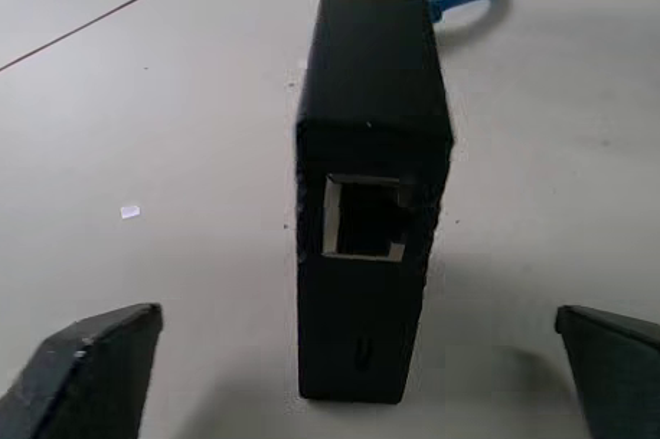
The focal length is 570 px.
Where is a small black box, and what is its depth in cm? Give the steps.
Pixel: (375, 140)
Endpoints: (297, 197), (440, 197)
Apparent span = 440 - 297 = 143 px
True span ≈ 1.9 cm
Distance from the camera = focal length · true span / apparent span = 570 · 1.9 / 143 = 7.6 cm
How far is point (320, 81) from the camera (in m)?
0.076
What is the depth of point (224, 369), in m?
0.108
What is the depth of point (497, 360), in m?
0.106
